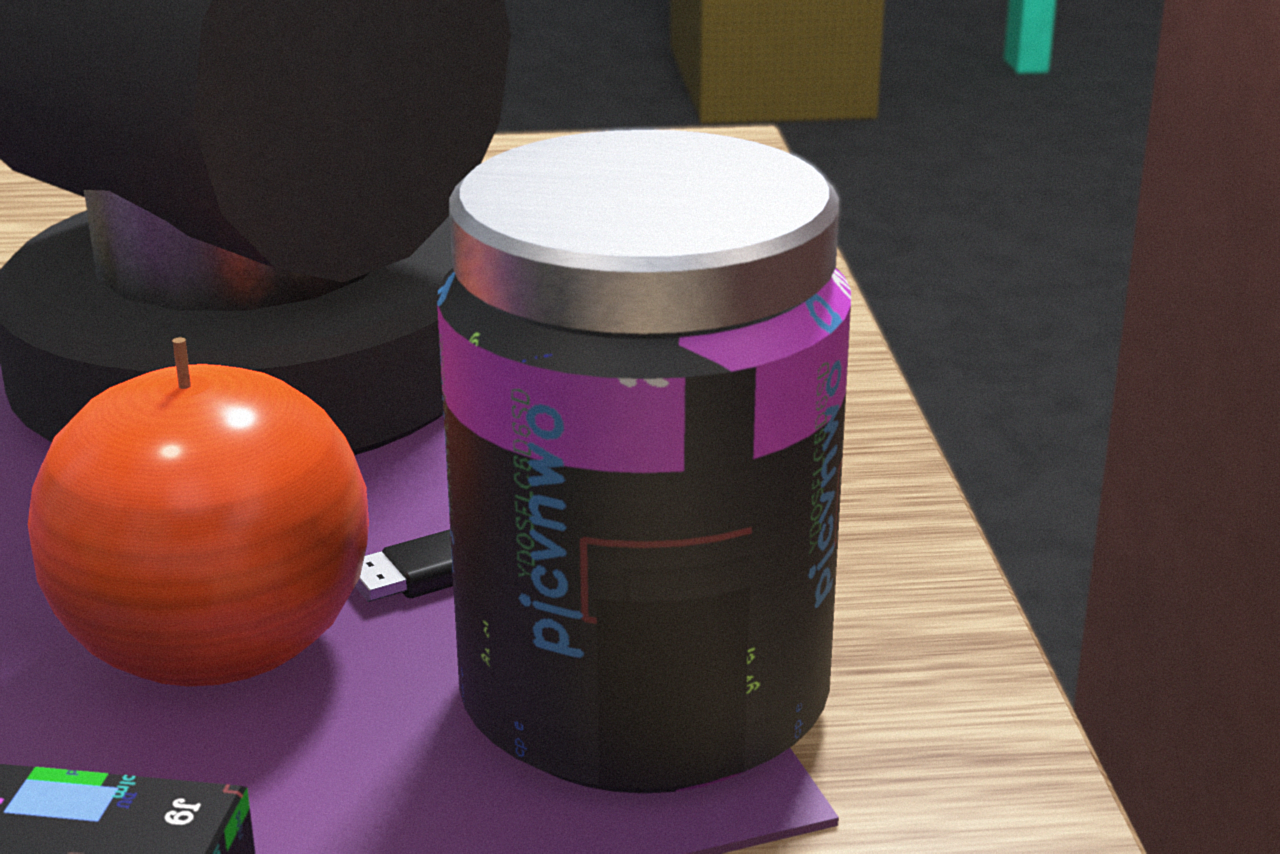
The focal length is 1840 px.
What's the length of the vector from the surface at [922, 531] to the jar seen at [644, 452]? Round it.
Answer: 15 centimeters.
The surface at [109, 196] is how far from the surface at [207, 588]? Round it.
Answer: 16 centimeters.
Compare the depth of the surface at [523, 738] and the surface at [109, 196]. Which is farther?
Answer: The surface at [109, 196].
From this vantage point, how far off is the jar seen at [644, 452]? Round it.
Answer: 31 centimeters.
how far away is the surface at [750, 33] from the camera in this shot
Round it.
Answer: 334 centimeters.
